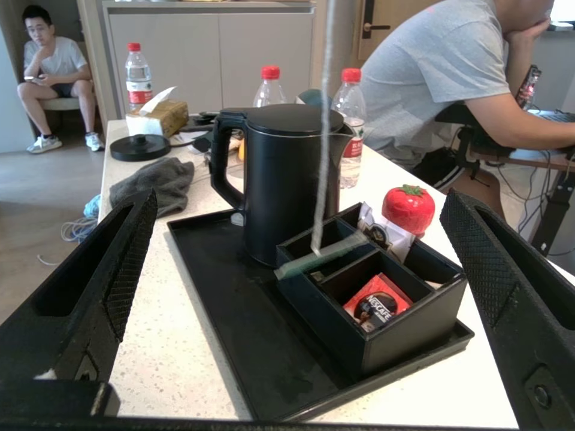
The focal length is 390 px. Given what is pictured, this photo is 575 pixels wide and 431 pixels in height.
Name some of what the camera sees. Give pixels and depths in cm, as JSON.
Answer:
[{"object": "tea bag", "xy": [328, 253], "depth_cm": 46.0}]

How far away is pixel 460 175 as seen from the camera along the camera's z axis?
1.398m

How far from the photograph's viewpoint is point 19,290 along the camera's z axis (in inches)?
68.78

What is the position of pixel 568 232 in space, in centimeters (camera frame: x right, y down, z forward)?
(113.0, 6.9, 159.8)

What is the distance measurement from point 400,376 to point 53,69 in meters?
3.630

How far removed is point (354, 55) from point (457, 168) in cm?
138.5

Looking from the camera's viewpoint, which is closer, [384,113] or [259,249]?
[259,249]

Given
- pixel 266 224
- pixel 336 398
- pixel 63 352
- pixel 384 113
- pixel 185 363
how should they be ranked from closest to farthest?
pixel 63 352 → pixel 336 398 → pixel 185 363 → pixel 266 224 → pixel 384 113

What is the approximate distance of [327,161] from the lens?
46.3 cm

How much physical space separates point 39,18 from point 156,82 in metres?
1.616

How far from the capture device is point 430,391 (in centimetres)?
36.1

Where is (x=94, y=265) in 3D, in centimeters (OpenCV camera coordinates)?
(-4.7, 1.2, 9.2)

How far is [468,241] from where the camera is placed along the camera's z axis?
111mm

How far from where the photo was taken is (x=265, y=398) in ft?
1.135

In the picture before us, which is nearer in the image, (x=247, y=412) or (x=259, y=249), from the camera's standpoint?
(x=247, y=412)

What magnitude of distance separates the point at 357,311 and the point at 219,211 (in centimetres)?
35.2

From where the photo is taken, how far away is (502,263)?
0.095 meters

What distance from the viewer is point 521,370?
0.285 feet
